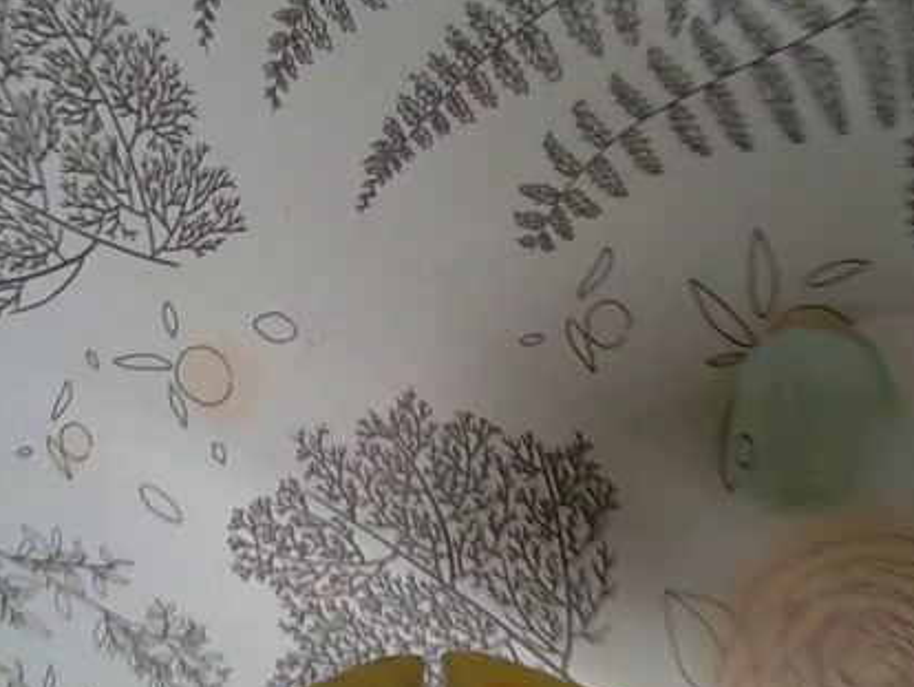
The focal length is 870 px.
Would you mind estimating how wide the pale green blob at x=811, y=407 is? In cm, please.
1.7 cm.
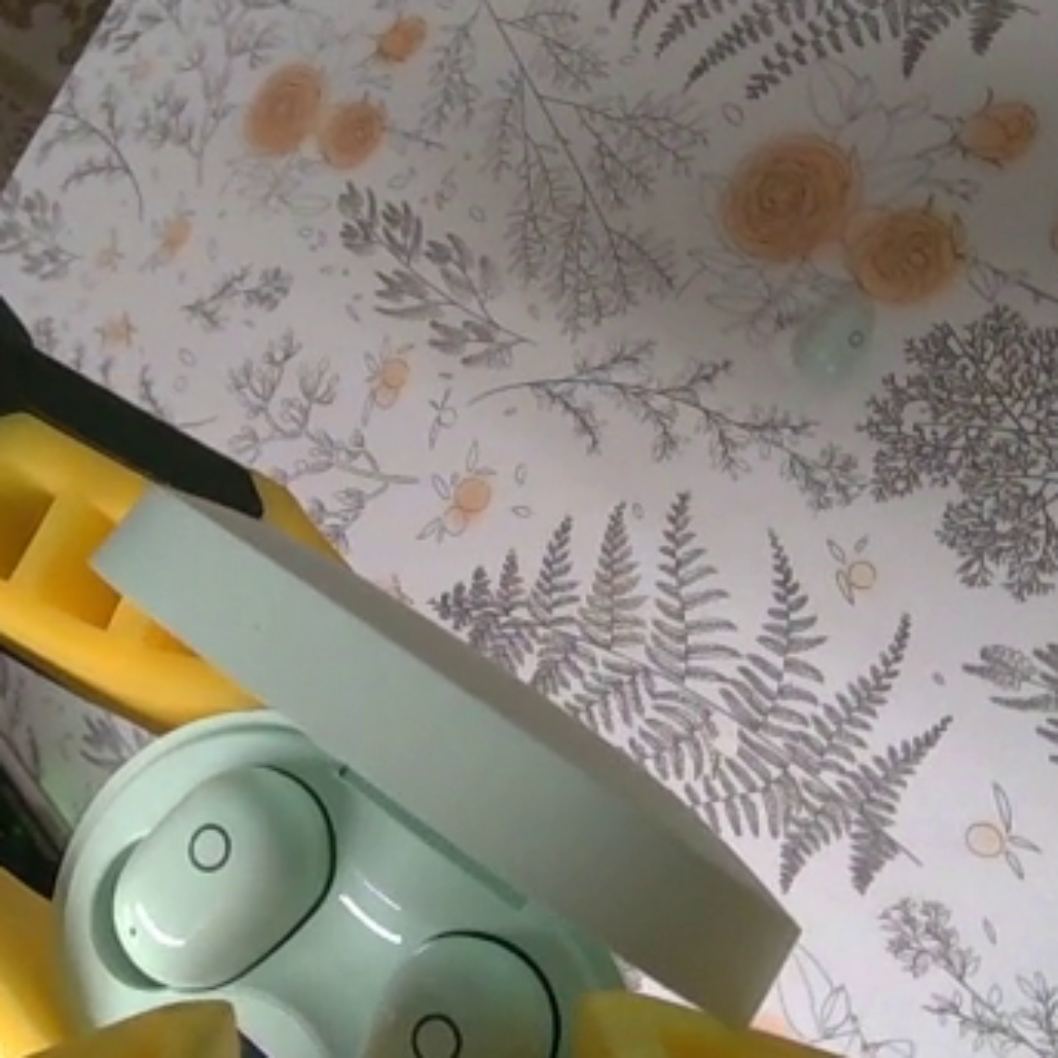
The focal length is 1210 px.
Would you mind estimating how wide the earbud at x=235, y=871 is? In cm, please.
2.2 cm.
